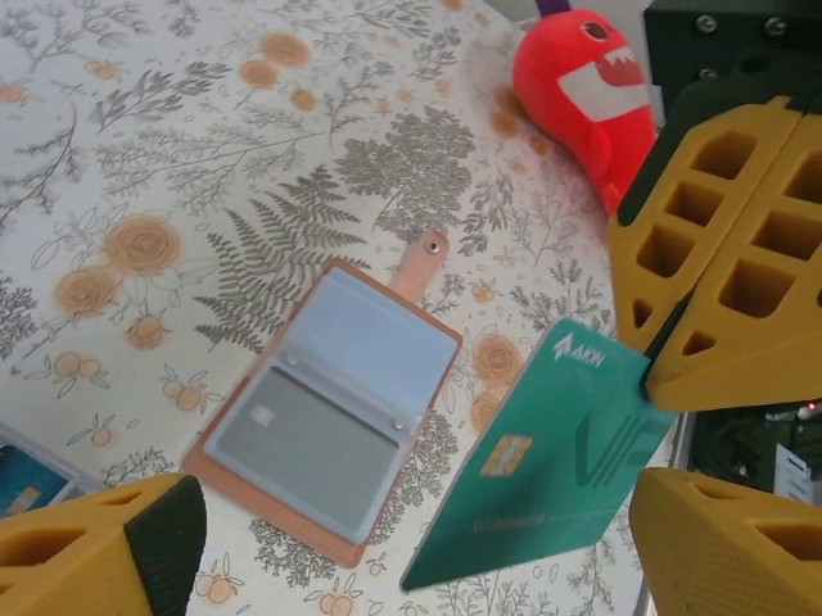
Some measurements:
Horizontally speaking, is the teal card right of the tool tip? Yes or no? yes
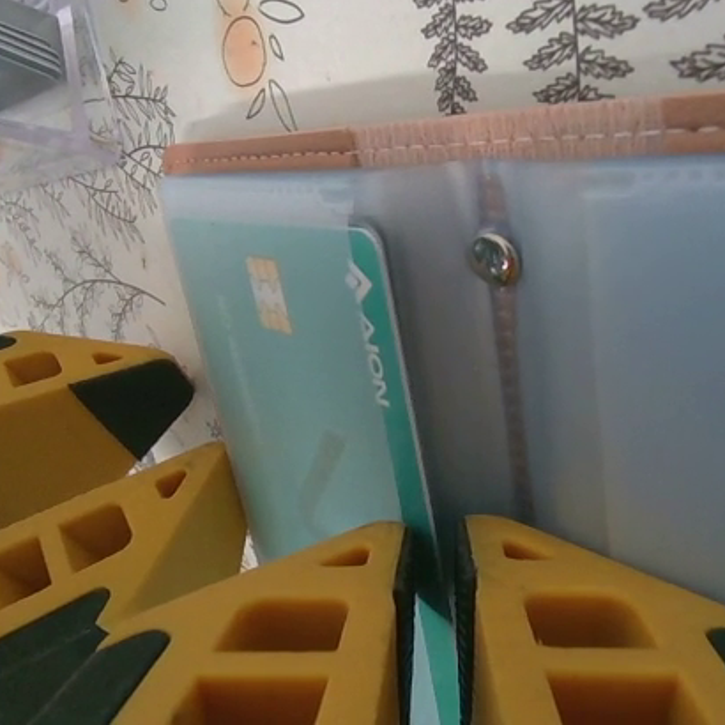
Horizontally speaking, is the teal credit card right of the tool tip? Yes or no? no
